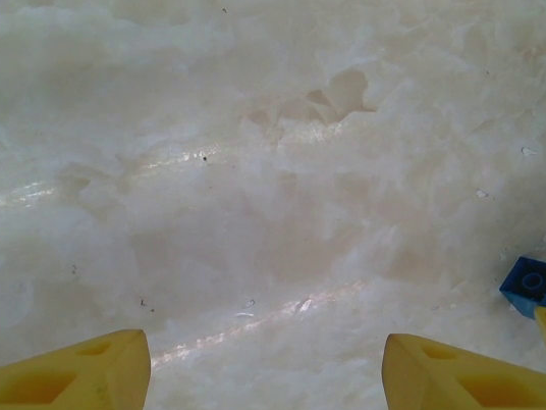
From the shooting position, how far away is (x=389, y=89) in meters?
0.242

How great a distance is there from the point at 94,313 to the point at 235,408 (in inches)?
3.88

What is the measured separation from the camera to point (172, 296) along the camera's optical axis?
0.677 ft

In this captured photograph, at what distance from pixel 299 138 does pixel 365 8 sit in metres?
0.084

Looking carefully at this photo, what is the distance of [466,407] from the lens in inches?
2.41

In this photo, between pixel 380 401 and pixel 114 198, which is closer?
pixel 114 198

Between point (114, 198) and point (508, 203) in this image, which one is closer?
point (114, 198)

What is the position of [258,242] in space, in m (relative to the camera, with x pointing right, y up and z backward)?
(-0.008, -0.020, -0.221)

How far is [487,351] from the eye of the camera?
304 mm

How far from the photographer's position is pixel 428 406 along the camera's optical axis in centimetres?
7.1

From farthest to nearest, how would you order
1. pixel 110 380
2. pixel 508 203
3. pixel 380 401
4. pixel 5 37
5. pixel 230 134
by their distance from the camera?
pixel 508 203, pixel 380 401, pixel 230 134, pixel 5 37, pixel 110 380

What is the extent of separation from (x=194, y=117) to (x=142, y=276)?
84mm

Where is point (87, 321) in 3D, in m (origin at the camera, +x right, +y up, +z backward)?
(-0.090, -0.057, -0.192)

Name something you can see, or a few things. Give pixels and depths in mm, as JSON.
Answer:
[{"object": "blue lego", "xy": [540, 285], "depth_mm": 286}]

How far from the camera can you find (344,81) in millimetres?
230

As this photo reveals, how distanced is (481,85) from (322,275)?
16.7 cm

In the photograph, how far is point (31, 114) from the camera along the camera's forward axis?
172mm

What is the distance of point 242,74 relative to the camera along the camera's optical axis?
0.207 meters
